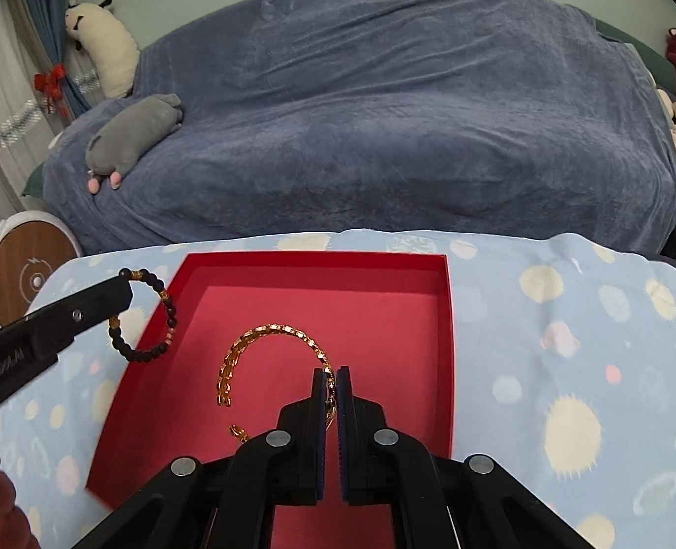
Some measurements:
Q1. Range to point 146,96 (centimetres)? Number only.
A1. 105.4

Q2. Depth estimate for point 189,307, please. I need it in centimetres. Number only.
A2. 27.7

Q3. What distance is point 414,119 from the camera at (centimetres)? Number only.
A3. 65.9

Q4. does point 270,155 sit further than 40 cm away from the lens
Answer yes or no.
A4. Yes.

